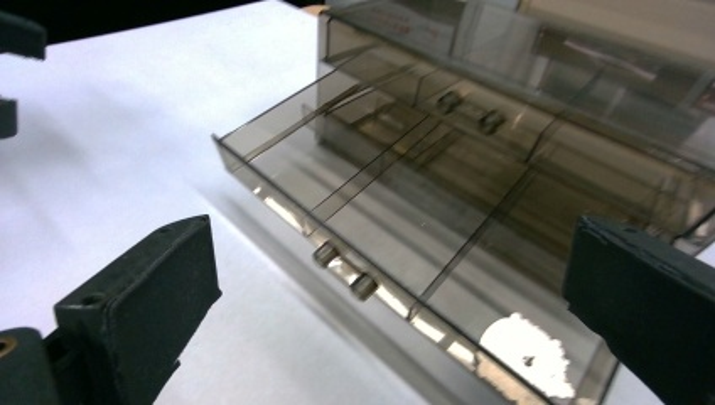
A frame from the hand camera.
Of the small two-knob handle at pixel x=343, y=270 and the drawer at pixel x=397, y=220, the lower depth value goes to the small two-knob handle.
In terms of distance to the camera, between the surface at x=274, y=70 and the surface at x=643, y=304 the larger belongs to the surface at x=274, y=70.
The Euclidean distance from the surface at x=643, y=304 to the surface at x=508, y=253 measures 16.1 centimetres.
The small two-knob handle at pixel x=343, y=270 and the drawer at pixel x=397, y=220 sit about 8.4 centimetres from each other.
The surface at x=508, y=253 lies at roughly 22.5 centimetres from the camera.
